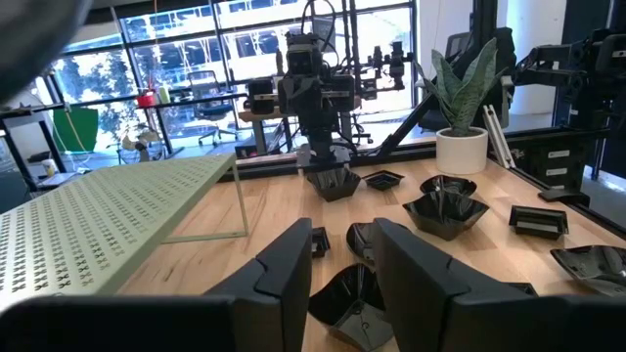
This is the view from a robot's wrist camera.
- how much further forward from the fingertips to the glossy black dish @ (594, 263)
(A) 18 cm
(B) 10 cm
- (A)
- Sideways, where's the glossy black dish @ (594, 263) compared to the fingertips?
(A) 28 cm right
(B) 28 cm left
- (A)
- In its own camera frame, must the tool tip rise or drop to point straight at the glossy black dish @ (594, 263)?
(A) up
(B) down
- (B)
